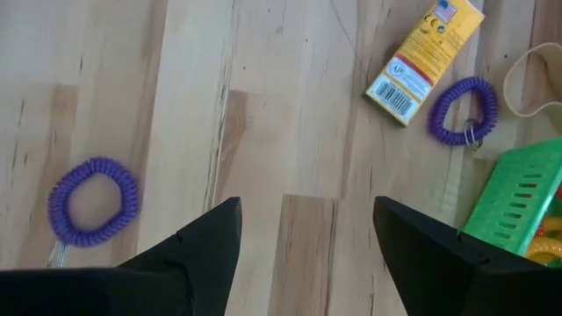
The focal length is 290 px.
* **Vertical gripper aim correction toward the small yellow block at (424,53) (wrist cam):** up
* **the green basket at (523,197) separation from fingertips:** 15.0 centimetres
* **the small yellow block at (424,53) offset from gripper (L/R):** right: 8.1 centimetres
